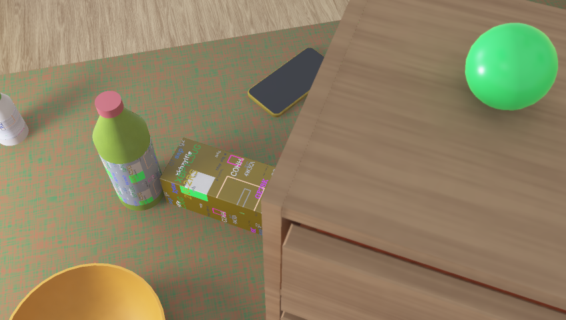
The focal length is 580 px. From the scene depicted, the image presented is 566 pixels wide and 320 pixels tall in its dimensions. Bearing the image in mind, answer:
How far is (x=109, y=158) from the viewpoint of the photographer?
69.9cm

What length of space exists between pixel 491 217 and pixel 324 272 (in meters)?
0.076

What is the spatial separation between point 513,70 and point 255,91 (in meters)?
0.690

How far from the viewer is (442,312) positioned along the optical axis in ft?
0.812

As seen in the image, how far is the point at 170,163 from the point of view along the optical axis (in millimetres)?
774

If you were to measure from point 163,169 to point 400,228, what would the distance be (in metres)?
0.645

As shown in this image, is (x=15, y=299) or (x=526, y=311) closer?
(x=526, y=311)

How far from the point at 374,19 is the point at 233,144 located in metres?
0.577

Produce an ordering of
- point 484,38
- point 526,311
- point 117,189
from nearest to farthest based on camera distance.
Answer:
point 526,311, point 484,38, point 117,189

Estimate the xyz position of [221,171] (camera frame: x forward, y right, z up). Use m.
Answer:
(0.768, -0.082, -0.016)

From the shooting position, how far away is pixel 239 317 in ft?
2.382

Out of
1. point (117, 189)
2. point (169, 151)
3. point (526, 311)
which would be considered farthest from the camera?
point (169, 151)

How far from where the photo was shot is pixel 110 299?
0.721m

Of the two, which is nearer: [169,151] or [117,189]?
[117,189]

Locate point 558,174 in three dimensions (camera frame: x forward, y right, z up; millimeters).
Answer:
(258, 123, -6)

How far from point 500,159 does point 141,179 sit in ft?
1.841

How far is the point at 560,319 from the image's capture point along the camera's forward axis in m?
0.233

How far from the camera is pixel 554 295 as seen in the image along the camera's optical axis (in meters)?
0.227

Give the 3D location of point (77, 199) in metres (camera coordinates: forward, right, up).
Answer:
(0.817, -0.291, -0.055)

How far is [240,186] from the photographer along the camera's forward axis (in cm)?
75.5

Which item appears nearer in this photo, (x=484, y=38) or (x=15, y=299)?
(x=484, y=38)

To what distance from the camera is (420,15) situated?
1.029 ft

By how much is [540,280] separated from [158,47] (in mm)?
1925
